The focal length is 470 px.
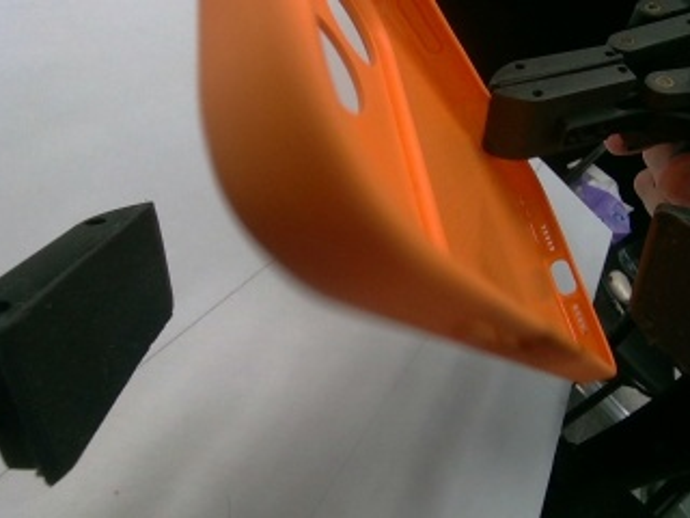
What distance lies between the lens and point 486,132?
13.9 cm

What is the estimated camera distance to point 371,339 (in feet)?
0.833

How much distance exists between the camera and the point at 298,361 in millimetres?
225

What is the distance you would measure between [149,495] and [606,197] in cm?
94.8

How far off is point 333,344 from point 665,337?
0.176m

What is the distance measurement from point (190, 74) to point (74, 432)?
26.2cm

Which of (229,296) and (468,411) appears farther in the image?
(468,411)

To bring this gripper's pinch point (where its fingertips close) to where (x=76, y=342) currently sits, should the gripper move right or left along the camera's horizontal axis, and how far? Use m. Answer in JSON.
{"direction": "left", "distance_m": 0.048}

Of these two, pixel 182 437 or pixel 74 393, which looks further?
pixel 182 437

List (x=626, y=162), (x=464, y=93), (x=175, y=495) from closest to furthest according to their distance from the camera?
(x=464, y=93)
(x=175, y=495)
(x=626, y=162)

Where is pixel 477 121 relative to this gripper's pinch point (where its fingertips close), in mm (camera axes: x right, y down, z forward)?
(29, -36, 31)

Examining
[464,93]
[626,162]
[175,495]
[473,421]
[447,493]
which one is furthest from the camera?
[626,162]

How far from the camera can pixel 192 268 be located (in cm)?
22.2

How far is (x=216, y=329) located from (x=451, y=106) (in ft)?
0.462

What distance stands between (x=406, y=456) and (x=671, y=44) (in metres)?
0.199

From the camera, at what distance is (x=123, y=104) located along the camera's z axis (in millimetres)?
248

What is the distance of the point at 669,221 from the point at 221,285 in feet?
0.616

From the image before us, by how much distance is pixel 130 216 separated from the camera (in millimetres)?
81

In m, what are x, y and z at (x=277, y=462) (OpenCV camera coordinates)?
(-0.028, 0.085, 0.196)

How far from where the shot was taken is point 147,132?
0.247 metres

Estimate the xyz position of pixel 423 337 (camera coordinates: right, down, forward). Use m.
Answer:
(0.047, 0.046, 0.273)

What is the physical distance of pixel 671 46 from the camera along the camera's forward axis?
0.136 meters

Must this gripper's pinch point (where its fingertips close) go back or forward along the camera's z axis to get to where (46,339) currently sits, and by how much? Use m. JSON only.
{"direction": "back", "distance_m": 0.047}

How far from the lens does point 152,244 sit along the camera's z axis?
0.085 m

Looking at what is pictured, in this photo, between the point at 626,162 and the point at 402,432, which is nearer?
the point at 402,432

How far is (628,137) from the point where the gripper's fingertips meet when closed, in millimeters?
91

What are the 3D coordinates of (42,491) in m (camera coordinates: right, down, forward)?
(-0.097, 0.075, 0.155)
